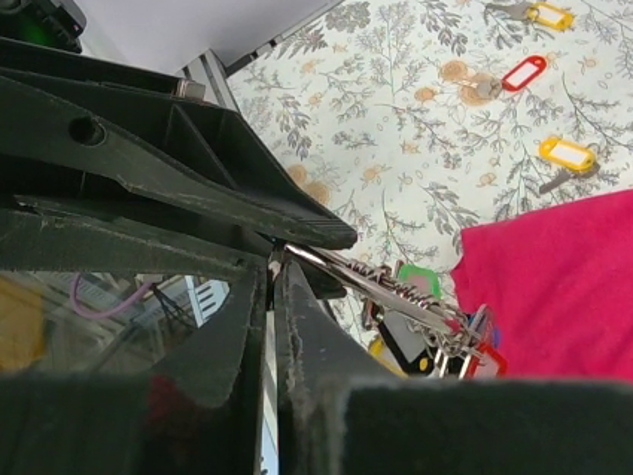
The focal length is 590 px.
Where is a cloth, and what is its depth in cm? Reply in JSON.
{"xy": [620, 285], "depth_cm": 42.2}
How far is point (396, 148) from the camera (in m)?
0.60
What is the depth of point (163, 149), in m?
0.19
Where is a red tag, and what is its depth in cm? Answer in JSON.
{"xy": [517, 79], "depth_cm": 57.1}
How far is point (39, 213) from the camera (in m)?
0.16
